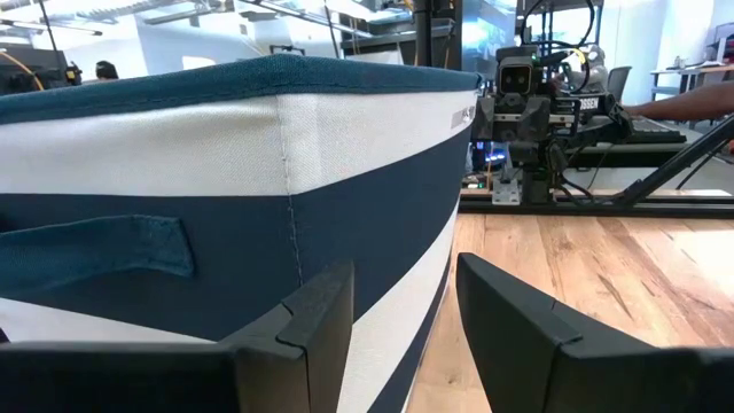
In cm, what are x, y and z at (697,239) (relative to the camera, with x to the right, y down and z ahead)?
(46.4, 4.0, 52.0)

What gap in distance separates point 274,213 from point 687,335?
40.9cm

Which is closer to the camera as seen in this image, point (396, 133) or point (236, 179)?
point (236, 179)

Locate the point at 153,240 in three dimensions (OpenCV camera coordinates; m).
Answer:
(-0.092, 0.013, 0.157)

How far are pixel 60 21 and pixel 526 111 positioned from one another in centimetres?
432.8

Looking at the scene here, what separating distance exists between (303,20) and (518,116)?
3.903 metres

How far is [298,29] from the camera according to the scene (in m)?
3.897

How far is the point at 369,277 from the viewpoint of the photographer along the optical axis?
0.173 metres

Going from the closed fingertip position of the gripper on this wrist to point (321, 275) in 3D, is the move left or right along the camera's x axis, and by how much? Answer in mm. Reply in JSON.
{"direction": "left", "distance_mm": 22}

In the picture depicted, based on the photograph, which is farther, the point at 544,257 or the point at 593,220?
the point at 593,220

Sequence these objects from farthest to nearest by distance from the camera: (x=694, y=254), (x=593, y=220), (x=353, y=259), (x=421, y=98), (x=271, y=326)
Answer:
(x=593, y=220) → (x=694, y=254) → (x=421, y=98) → (x=353, y=259) → (x=271, y=326)

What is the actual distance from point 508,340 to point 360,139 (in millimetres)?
100

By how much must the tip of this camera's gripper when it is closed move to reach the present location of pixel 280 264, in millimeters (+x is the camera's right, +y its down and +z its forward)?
(-44, 1, 31)

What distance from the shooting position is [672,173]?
66.2cm

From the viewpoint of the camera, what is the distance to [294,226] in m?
0.135

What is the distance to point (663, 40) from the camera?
3464 mm

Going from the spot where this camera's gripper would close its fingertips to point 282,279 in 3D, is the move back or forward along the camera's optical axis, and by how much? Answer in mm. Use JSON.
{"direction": "forward", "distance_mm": 33}

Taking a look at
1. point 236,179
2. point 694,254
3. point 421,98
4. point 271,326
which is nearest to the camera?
point 271,326

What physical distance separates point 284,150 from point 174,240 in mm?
68

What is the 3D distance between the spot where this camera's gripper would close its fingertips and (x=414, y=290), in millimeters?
121

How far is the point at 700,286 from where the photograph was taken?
414 mm

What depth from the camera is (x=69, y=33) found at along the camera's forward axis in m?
3.324

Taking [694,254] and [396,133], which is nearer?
[396,133]

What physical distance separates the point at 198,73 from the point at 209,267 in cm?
7.6

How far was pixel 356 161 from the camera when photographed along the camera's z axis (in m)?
0.151

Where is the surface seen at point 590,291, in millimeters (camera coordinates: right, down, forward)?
(251, 93, 421)

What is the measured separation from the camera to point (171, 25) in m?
3.613
